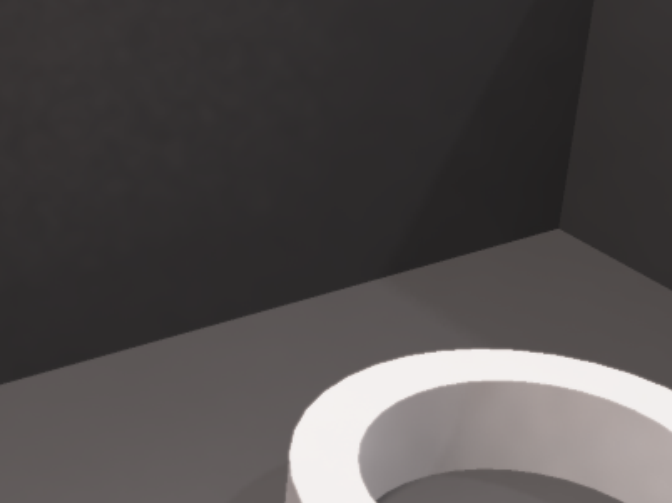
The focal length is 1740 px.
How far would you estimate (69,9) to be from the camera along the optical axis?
39.1cm

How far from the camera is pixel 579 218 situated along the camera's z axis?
0.525 metres

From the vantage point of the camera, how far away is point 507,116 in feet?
1.633

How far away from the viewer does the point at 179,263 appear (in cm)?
44.3

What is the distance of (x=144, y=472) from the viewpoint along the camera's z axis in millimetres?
394

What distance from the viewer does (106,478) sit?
15.37 inches

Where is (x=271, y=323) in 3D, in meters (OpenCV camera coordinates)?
(-0.017, 0.019, 0.462)

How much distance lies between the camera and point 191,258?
17.50 inches

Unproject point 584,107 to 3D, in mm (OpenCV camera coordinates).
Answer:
(73, -42, 513)

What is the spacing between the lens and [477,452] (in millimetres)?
405

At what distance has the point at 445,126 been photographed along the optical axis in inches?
19.04

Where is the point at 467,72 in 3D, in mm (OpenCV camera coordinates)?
(36, -50, 480)
